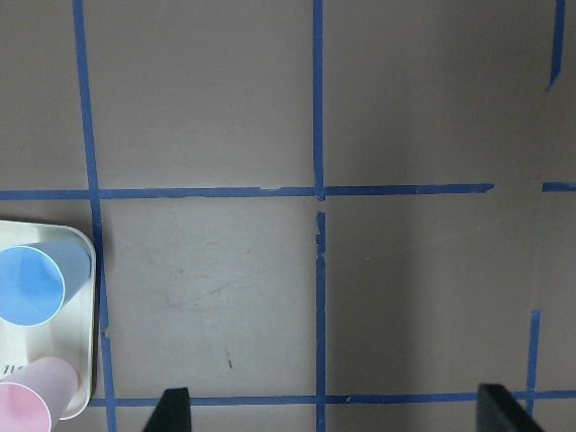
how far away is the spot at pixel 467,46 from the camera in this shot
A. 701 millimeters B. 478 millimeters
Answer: B. 478 millimeters
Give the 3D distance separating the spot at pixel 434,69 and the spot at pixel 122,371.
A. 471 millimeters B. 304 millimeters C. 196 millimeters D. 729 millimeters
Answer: A. 471 millimeters
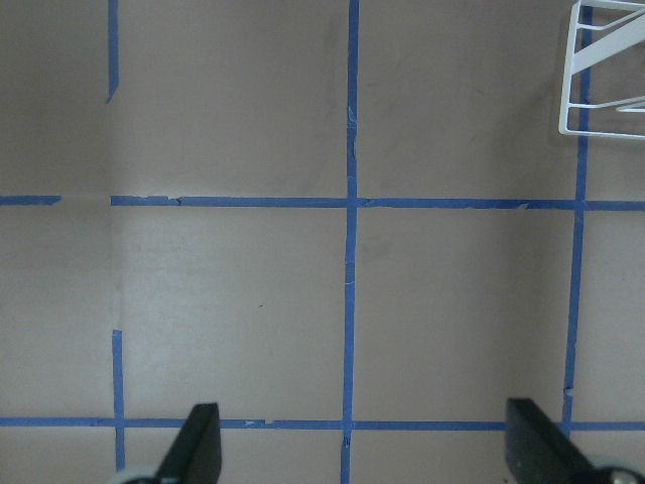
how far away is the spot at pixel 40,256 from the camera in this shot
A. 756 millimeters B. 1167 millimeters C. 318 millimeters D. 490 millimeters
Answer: D. 490 millimeters
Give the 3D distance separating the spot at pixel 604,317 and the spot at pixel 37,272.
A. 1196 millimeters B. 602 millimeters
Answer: B. 602 millimeters
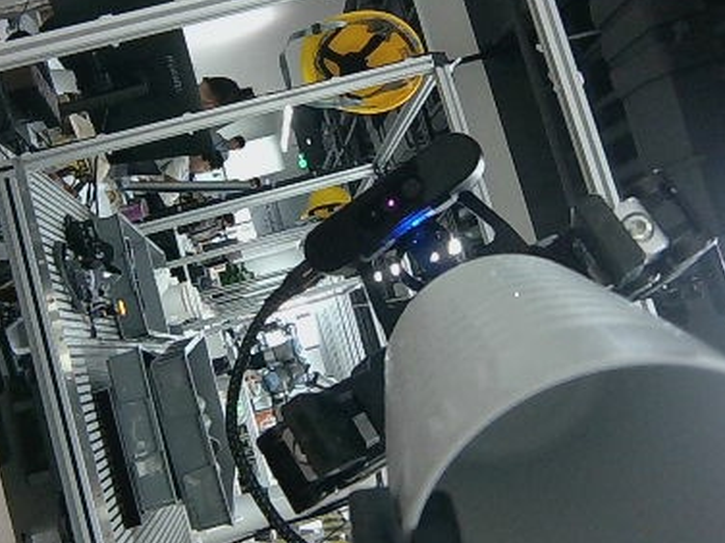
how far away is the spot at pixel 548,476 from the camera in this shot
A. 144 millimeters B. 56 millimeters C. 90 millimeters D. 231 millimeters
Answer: D. 231 millimeters
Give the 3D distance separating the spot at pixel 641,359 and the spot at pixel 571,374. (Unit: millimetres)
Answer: 11 millimeters
